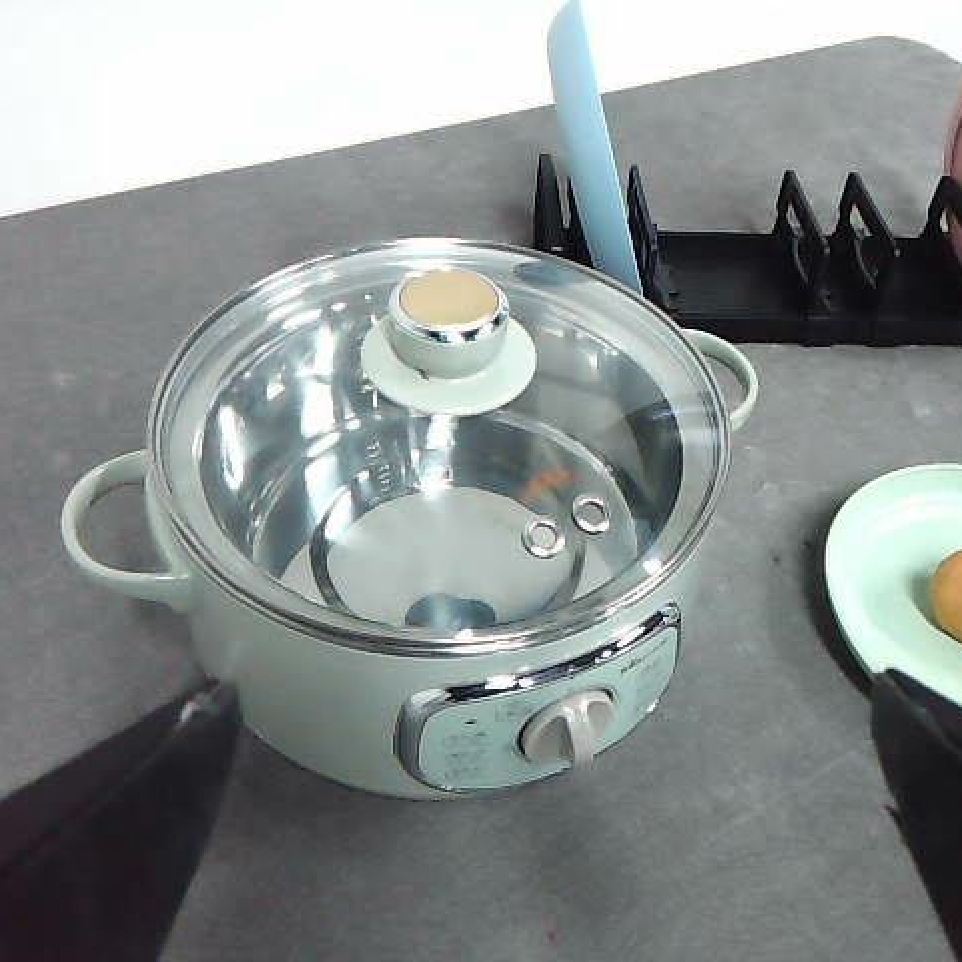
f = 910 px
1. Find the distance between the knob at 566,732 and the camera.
The camera is 13.5 inches from the knob at 566,732.
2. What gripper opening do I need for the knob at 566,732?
1.4 inches wide.
